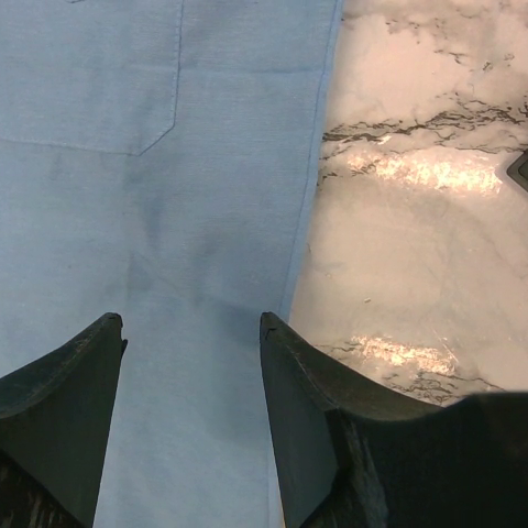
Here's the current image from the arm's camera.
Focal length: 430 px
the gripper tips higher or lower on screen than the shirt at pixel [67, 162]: lower
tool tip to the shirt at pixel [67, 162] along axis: 3.8 in
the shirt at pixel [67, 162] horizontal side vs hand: left
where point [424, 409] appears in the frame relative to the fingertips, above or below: below
